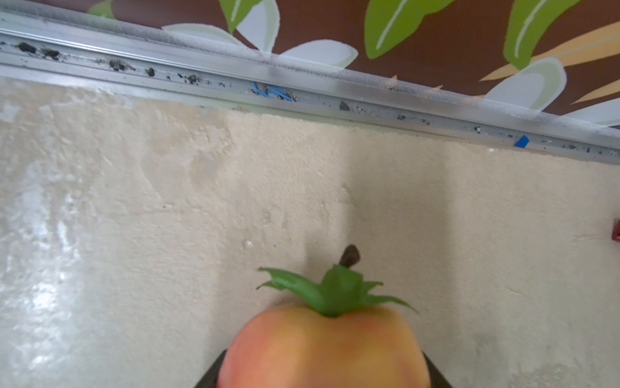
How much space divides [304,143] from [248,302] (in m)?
0.064

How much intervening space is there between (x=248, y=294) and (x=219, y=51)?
13.1 cm

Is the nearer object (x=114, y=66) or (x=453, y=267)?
(x=453, y=267)

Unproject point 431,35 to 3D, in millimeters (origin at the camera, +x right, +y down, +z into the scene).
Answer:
(65, -78, 150)

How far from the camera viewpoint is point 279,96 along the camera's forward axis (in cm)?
17.7

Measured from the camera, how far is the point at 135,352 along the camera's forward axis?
3.61 inches

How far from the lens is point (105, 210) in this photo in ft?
0.320

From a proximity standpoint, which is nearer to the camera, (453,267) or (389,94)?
(453,267)

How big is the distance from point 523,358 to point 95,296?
18.6cm

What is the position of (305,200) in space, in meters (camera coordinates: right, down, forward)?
(-0.002, 0.003, 0.116)

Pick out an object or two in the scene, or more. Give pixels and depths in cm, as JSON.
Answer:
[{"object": "strawberry", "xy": [322, 386], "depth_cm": 5.7}]

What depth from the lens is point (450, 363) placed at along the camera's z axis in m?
0.120

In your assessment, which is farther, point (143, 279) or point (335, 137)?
point (335, 137)

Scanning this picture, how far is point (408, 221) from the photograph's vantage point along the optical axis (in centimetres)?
12.8

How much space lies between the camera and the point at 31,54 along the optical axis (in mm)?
146

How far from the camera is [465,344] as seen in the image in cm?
12.4

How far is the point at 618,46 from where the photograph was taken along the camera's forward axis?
0.500ft

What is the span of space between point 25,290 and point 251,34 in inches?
5.41
